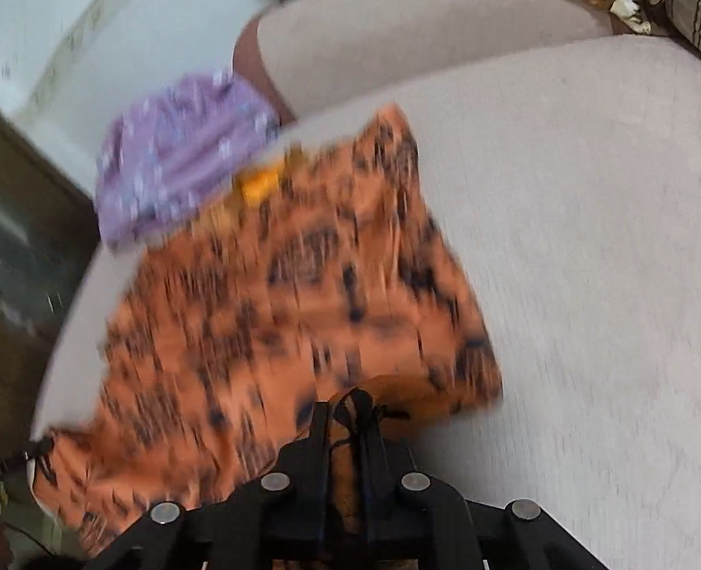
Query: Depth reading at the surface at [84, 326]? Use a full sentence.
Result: The surface at [84, 326] appears at a camera distance of 57.6 cm.
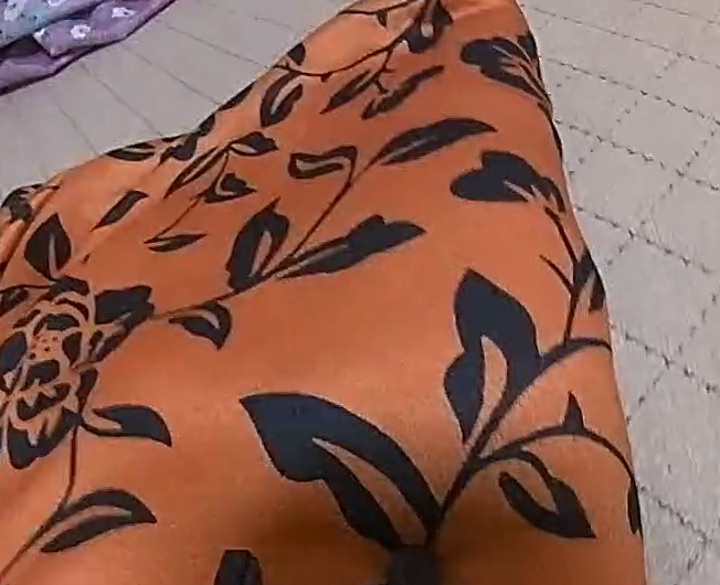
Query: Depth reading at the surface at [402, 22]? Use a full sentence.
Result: The surface at [402, 22] appears at a camera distance of 23.8 cm.
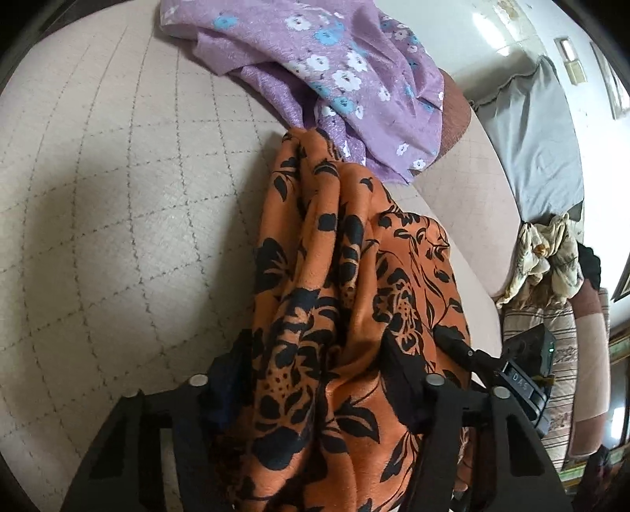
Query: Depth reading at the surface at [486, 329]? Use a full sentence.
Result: The surface at [486, 329] appears at a camera distance of 52.2 cm.
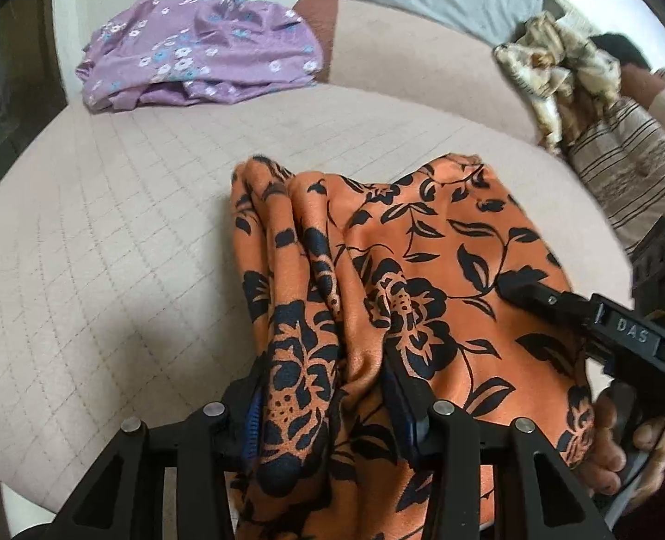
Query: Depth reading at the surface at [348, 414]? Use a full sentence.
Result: The surface at [348, 414] appears at a camera distance of 10.3 cm.
